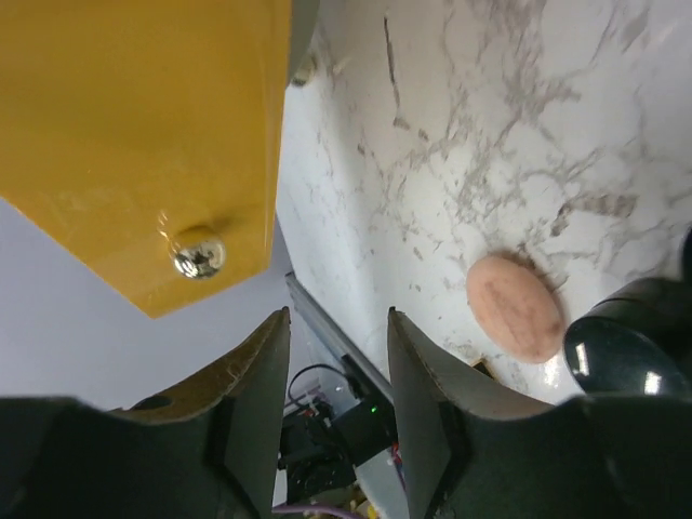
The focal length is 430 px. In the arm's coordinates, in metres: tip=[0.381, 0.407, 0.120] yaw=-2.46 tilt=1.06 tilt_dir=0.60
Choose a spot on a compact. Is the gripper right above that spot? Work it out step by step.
Compact: pixel (608, 348)
Going straight down, the gripper lands at: (545, 222)
Error right in the picture: about 0.056 m
Error up in the picture: about -0.001 m
Picture right, in the arm's axes = (cos(yaw), sin(yaw)) = (cos(-2.46), sin(-2.46)) = (-0.777, -0.630)
Picture up, in the arm's axes = (-sin(yaw), cos(yaw)) = (0.630, -0.777)
Move = error right * picture right + error up * picture up = 0.056 * (-0.777, -0.630) + (-0.001) * (0.630, -0.777) = (-0.044, -0.035) m
New position = tip + move = (0.381, 0.407) + (-0.044, -0.035) = (0.337, 0.372) m
Length of the move = sqrt((-0.044)^2 + (-0.035)^2) = 0.056 m
Lined up (within 0.02 m)? 0.056 >= 0.02, so no
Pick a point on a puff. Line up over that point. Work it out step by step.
Puff: pixel (514, 306)
Going straight down, the gripper lands at: (545, 222)
Error right in the picture: about 0.009 m (measured in the arm's xy plane; from this camera angle, the point appears left of the landing spot)
Error up in the picture: about -0.043 m
Picture right, in the arm's axes = (cos(yaw), sin(yaw)) = (cos(-2.46), sin(-2.46)) = (-0.777, -0.630)
Picture up, in the arm's axes = (-sin(yaw), cos(yaw)) = (0.630, -0.777)
Move = error right * picture right + error up * picture up = 0.009 * (-0.777, -0.630) + (-0.043) * (0.630, -0.777) = (-0.034, 0.028) m
New position = tip + move = (0.381, 0.407) + (-0.034, 0.028) = (0.347, 0.435) m
Length of the move = sqrt((-0.034)^2 + 0.028^2) = 0.044 m
Already lined up (within 0.02 m)? 0.044 >= 0.02, so no
